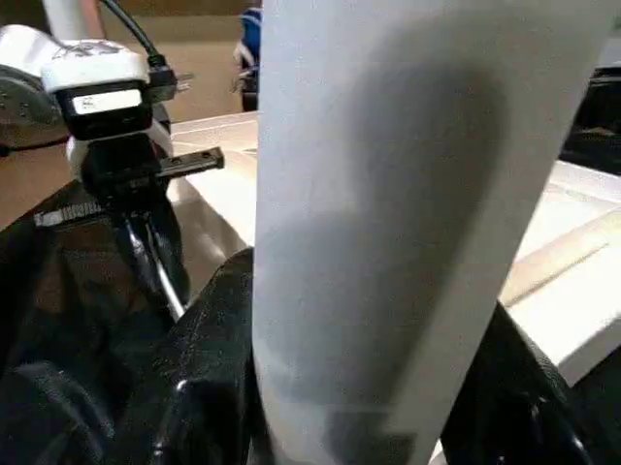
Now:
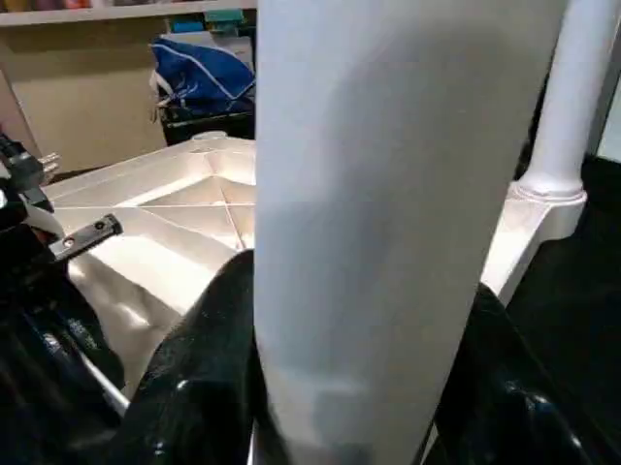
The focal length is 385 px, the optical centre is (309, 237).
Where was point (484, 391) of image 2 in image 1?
on the gripper
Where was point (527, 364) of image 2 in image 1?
on the gripper
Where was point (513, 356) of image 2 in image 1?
on the gripper
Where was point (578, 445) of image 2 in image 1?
on the gripper
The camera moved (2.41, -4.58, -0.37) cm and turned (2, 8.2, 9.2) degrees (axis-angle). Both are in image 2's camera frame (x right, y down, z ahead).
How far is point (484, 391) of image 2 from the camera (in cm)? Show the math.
Match in image 1: it moves with the camera, so can't triangulate
Depth ≈ 6.4 cm
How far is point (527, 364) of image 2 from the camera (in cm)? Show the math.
Match in image 1: it moves with the camera, so can't triangulate
Depth ≈ 6.3 cm
